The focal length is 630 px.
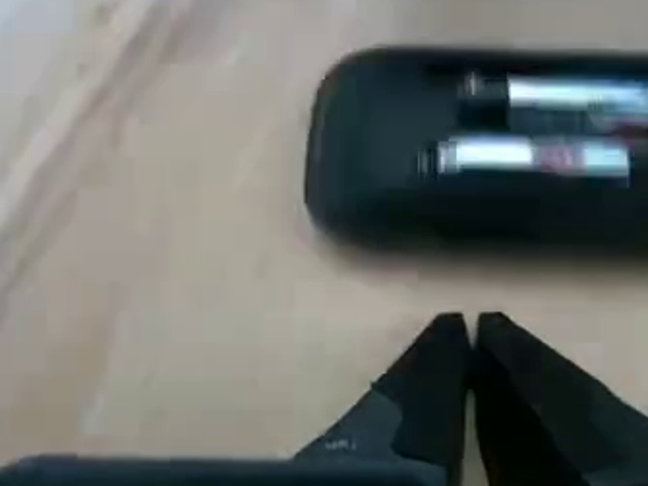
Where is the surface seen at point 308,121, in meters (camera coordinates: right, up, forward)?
(-0.003, 0.025, 0.128)

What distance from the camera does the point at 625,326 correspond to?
0.341ft

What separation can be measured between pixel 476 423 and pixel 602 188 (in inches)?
1.73

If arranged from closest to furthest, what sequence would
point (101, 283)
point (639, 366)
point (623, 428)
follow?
point (623, 428) → point (639, 366) → point (101, 283)

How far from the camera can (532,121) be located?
10.5cm

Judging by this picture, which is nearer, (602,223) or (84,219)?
(602,223)

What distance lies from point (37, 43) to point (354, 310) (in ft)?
0.313

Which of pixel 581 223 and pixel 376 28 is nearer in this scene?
pixel 581 223

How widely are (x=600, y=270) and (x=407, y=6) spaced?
0.069 meters

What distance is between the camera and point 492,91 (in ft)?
0.355

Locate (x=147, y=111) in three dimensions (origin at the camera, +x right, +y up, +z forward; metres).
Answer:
(-0.036, 0.028, 0.135)

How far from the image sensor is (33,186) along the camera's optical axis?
0.133 m

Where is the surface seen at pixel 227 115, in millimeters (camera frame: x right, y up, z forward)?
(-19, 26, 131)

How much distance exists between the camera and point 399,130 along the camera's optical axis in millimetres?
110

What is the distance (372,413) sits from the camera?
0.226ft

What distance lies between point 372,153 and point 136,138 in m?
0.053

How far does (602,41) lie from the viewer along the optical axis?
12.2cm

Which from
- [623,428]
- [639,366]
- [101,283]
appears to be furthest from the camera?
[101,283]

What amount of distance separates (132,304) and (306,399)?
3.8 cm

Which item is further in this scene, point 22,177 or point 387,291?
point 22,177

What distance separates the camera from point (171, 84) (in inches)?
5.36

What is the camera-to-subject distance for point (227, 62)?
0.136 metres

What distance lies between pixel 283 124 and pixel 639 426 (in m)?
0.089
